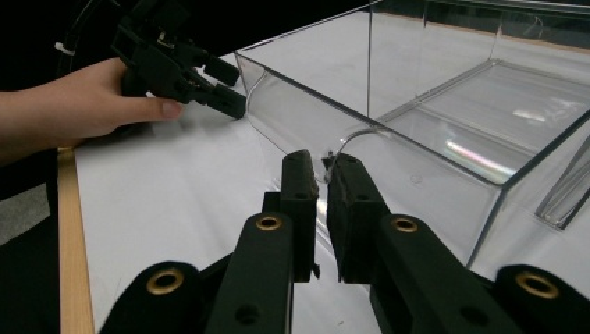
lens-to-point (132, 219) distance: 22.6 centimeters
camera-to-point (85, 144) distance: 31.8 centimeters
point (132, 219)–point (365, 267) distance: 20.2 centimeters
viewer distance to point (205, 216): 21.8 centimeters
